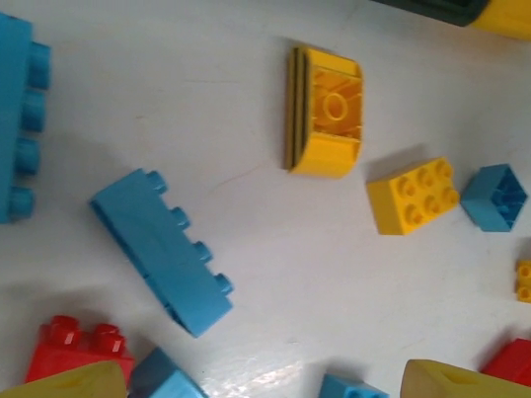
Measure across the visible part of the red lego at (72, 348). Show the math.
Actual size ≈ 2.9 cm
Endpoints: (37, 348), (126, 349)
Size in pixels = √((126 − 37)² + (349 − 348)²) = 89 px
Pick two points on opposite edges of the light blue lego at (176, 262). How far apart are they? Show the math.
Actual size ≈ 6.2 cm
Endpoints: (118, 180), (217, 319)
Size in pixels = √((217 − 118)² + (319 − 180)²) = 171 px
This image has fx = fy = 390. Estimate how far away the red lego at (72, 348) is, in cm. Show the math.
Depth = focal length × actual size / size in pixels = 390 × 2.9 / 89 = 12.7 cm
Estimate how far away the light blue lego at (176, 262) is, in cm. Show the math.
Depth = focal length × actual size / size in pixels = 390 × 6.2 / 171 = 14.1 cm
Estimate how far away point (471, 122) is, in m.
0.265
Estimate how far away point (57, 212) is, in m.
0.151
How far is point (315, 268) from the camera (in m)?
0.207
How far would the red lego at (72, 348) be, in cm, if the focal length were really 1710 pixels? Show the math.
Depth = focal length × actual size / size in pixels = 1710 × 2.9 / 89 = 55.7 cm
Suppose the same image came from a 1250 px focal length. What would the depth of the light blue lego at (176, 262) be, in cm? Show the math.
Depth = focal length × actual size / size in pixels = 1250 × 6.2 / 171 = 45.3 cm
